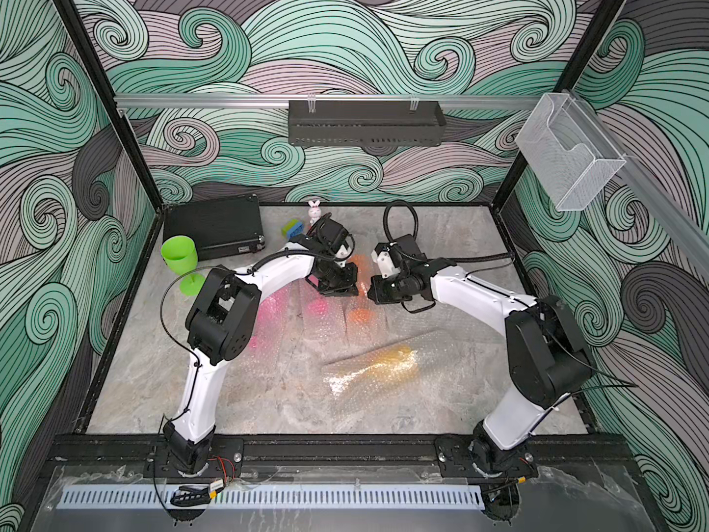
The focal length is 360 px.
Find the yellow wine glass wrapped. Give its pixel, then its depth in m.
(400, 363), 0.795 m
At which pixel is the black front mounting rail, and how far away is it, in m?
(552, 450), 0.762 m
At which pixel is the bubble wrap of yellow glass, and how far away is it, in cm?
(428, 370), 80.3 cm
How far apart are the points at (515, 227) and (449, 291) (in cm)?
71.9
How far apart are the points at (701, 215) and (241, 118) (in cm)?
102.6
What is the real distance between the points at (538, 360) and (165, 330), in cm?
51.8
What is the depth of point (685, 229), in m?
0.623
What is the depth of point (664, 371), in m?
0.695
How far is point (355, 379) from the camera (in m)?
0.782
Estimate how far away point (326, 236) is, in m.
0.793
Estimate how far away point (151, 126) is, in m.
1.055
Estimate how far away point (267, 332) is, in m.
0.858
